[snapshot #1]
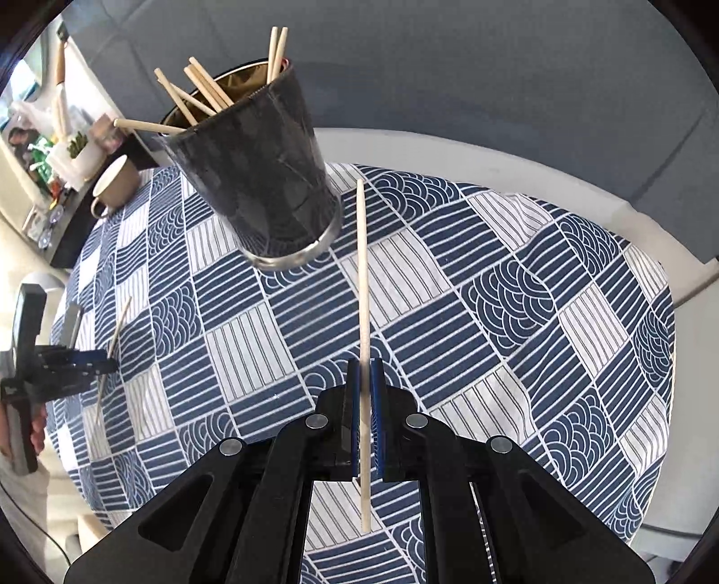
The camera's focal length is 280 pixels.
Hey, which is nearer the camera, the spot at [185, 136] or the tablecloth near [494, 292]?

spot at [185, 136]

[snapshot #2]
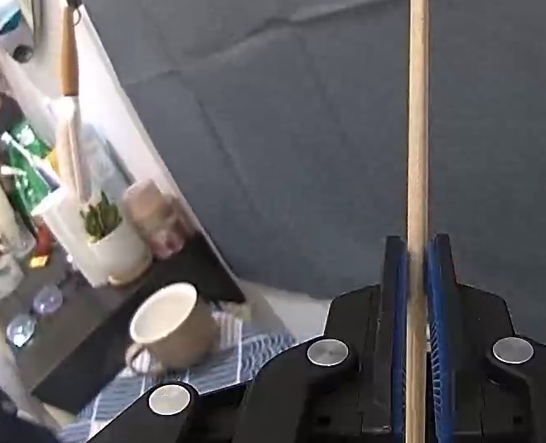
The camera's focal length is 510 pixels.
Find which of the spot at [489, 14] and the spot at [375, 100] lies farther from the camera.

spot at [375, 100]

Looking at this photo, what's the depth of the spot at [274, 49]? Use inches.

14.3

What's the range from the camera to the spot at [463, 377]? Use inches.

3.1

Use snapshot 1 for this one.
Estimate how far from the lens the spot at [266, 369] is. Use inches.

8.6

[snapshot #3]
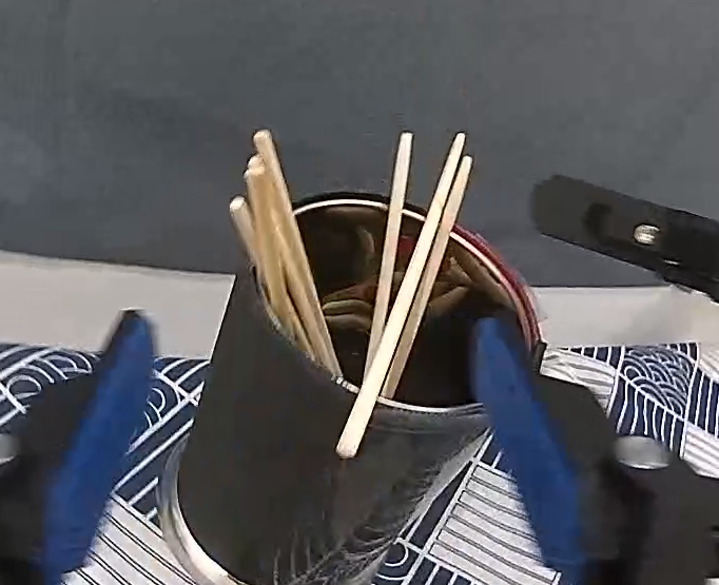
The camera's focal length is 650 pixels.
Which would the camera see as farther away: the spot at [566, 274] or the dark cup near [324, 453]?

spot at [566, 274]

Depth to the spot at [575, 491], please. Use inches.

3.4

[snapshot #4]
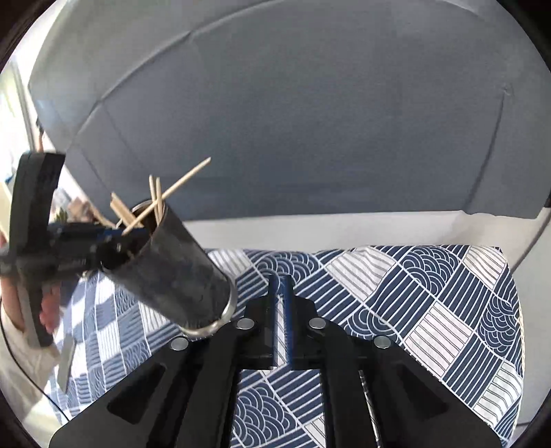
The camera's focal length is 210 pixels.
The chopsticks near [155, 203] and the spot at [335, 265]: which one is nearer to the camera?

chopsticks near [155, 203]

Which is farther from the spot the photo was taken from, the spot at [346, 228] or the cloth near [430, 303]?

spot at [346, 228]

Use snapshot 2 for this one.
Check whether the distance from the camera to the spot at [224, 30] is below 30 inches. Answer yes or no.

Yes

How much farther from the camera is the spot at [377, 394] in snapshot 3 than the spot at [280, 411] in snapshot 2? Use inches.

4.1

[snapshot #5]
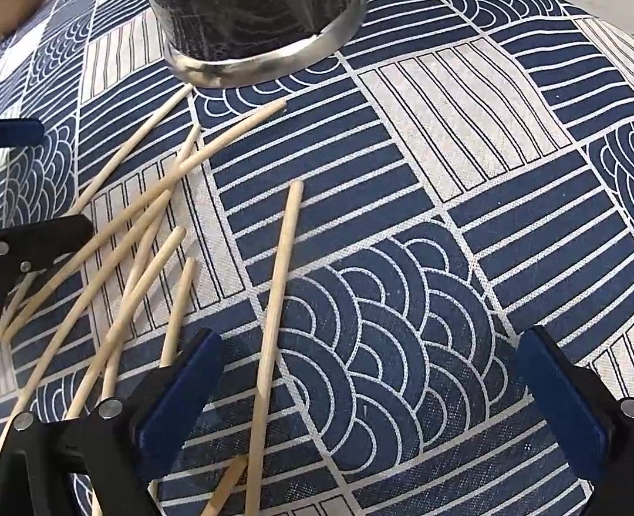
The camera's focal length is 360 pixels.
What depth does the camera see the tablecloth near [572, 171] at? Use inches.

4.7

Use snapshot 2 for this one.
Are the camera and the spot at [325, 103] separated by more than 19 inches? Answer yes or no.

No

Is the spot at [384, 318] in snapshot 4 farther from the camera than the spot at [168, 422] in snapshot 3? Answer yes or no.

No

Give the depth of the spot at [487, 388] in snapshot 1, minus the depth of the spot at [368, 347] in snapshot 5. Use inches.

3.0

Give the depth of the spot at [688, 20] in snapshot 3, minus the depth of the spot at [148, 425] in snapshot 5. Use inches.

11.2

